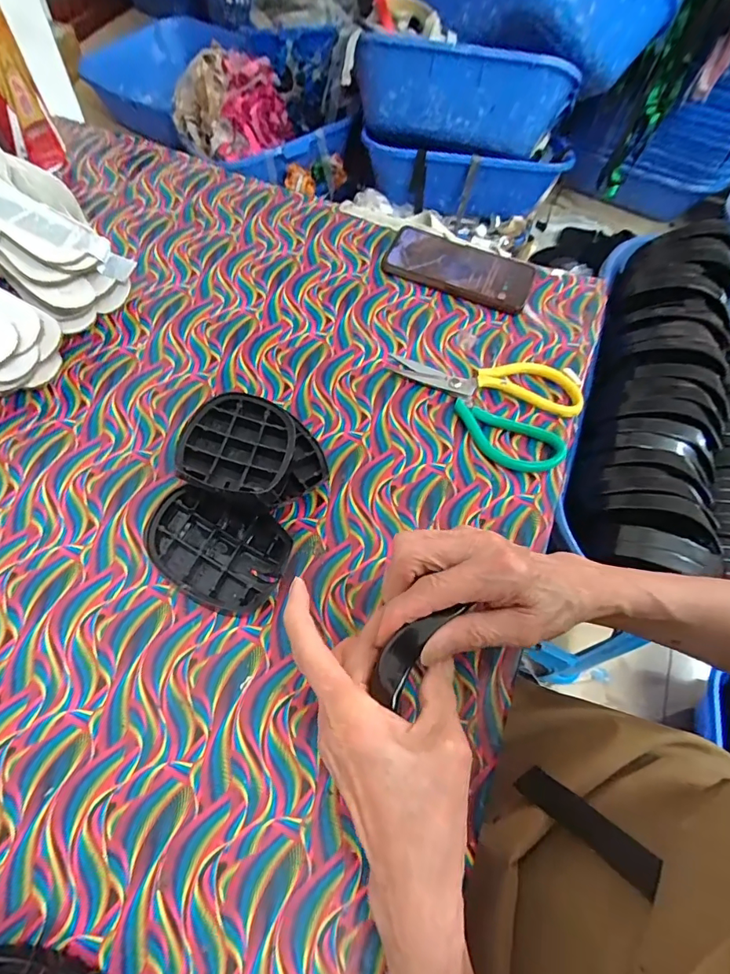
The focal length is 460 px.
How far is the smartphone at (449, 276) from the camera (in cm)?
51.2
